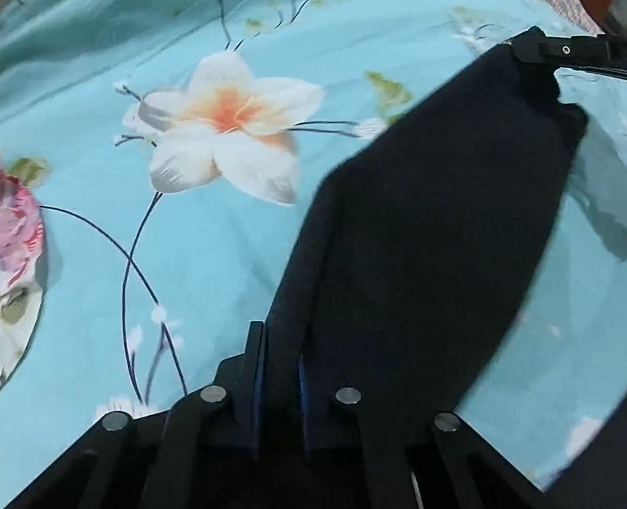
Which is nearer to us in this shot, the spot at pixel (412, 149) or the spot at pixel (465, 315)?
The spot at pixel (465, 315)

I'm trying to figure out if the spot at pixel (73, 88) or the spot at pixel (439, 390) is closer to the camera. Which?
The spot at pixel (439, 390)

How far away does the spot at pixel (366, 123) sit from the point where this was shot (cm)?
~16.4 cm

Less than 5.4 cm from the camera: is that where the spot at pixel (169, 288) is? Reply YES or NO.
NO

